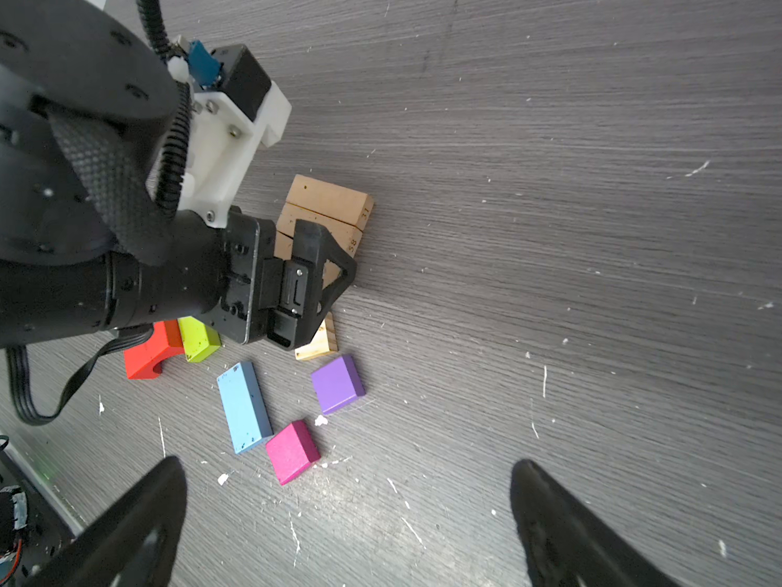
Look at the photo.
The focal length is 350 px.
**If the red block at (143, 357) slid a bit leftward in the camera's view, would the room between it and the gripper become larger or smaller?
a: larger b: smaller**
a: larger

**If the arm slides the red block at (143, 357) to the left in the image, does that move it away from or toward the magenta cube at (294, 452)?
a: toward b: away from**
b: away from

